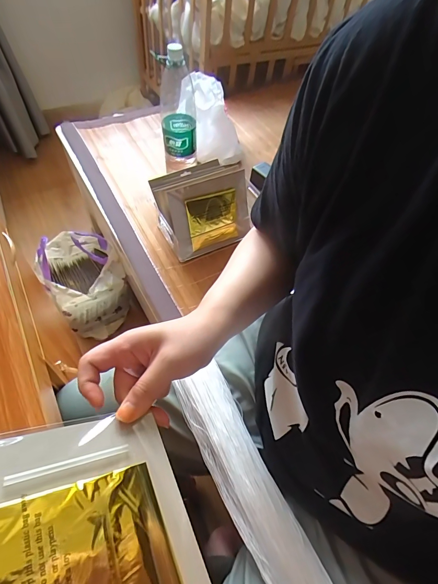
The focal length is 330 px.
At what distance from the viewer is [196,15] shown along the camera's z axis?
1.027 metres

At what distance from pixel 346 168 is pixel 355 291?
9.1cm

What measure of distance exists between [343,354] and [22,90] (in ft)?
6.207

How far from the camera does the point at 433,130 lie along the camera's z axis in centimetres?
19.6

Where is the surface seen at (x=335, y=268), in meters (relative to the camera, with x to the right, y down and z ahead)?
(0.093, -0.019, 0.265)

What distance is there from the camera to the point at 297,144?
10.84 inches

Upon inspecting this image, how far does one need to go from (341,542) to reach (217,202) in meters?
0.630

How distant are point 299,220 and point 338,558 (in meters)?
0.362

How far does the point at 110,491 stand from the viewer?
0.221 meters

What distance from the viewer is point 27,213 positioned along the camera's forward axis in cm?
150.2

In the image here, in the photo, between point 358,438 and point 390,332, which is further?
point 358,438

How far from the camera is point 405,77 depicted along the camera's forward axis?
20.1 cm

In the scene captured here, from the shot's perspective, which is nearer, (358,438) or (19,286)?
(358,438)

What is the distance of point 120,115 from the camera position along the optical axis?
3.633 feet

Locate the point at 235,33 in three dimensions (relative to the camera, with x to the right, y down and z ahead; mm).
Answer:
(59, -901, 1146)

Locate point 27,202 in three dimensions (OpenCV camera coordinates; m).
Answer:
(-0.853, -0.400, 1.471)

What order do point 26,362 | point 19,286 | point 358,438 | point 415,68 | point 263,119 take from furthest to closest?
1. point 263,119
2. point 19,286
3. point 358,438
4. point 26,362
5. point 415,68

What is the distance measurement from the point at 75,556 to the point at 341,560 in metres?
0.305

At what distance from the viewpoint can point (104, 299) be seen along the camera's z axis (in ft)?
3.331

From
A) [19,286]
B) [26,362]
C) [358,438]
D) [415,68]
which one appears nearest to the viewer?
[415,68]

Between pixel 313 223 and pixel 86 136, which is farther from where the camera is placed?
pixel 86 136

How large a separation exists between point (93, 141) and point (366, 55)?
3.238 ft

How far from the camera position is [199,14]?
1027mm
